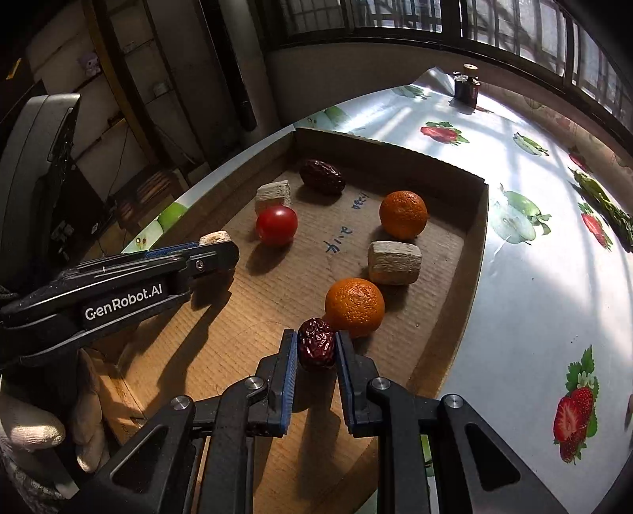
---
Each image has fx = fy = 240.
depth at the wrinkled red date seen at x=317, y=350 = 0.12 metres
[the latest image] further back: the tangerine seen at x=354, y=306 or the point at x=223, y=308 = the point at x=223, y=308
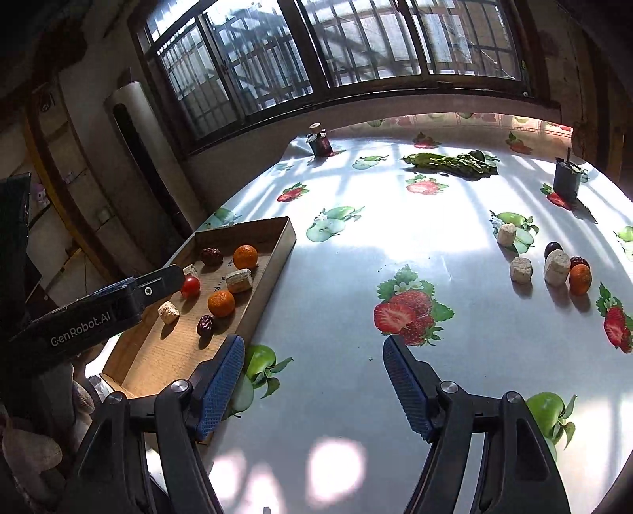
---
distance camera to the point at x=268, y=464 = 0.14 metres
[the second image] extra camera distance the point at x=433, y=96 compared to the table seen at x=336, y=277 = 0.57 metres
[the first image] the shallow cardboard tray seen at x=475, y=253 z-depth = 0.13 metres
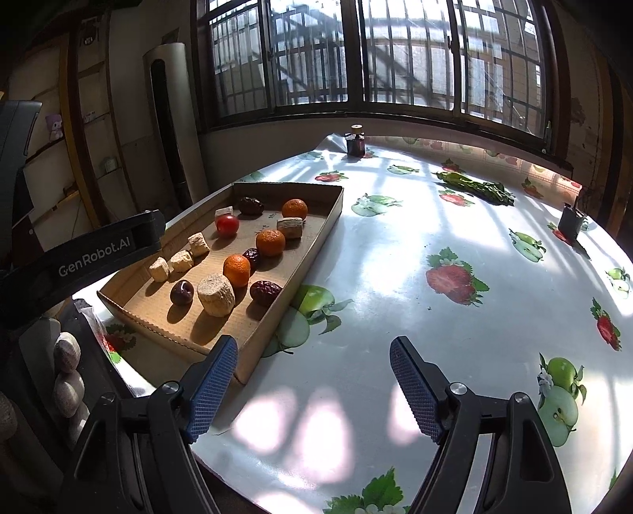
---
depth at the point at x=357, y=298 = 0.22 metres
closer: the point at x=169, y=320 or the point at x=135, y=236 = the point at x=135, y=236
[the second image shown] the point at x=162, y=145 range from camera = 1.46 metres
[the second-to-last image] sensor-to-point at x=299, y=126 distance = 1.24 metres
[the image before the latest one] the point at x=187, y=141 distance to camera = 1.69 metres
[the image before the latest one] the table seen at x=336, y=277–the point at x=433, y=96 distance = 1.18 metres
